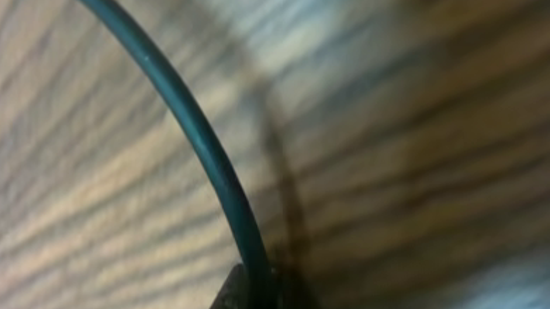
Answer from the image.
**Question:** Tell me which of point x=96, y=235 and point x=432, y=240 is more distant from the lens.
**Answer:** point x=96, y=235

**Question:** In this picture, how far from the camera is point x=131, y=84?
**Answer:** 0.096 m

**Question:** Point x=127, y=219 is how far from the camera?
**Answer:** 0.110 m

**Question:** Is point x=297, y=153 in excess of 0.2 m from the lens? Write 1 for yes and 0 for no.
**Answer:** 0

